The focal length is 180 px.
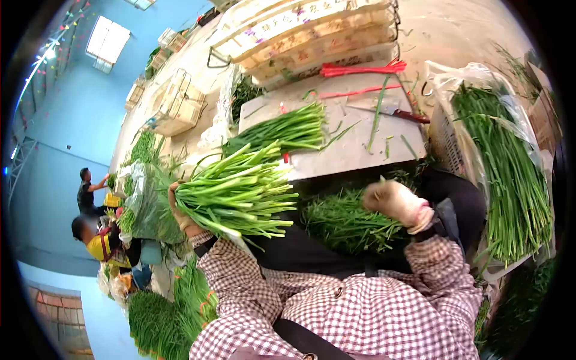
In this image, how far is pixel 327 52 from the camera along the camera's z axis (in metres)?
0.568

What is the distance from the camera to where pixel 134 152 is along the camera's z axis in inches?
82.50

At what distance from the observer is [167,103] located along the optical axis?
46.30 inches

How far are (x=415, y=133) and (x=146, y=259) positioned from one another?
99.27 inches

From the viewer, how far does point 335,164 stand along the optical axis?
53.8 centimetres

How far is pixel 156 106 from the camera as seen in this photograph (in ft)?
5.053

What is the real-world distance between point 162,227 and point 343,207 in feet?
3.962

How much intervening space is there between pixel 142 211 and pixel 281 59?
3.971 feet

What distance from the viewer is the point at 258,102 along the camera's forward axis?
29.85 inches

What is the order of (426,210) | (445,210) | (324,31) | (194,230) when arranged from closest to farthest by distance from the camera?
(445,210) → (426,210) → (194,230) → (324,31)

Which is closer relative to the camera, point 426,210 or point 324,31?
point 426,210

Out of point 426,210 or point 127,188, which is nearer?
point 426,210

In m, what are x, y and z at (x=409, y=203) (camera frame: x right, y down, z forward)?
(0.218, 0.034, 0.273)

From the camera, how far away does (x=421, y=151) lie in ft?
1.395

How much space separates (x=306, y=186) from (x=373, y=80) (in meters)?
0.495

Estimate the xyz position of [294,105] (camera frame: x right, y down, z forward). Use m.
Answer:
(0.028, -0.297, 0.653)

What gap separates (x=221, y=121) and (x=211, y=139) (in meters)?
0.110

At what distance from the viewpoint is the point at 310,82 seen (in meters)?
0.678

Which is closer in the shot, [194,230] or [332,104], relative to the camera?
[194,230]

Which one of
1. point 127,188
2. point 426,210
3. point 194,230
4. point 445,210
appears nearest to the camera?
point 445,210

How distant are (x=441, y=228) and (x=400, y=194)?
104mm

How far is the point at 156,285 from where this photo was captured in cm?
146.8

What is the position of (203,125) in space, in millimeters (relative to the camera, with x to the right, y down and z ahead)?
(-781, -557, 1545)
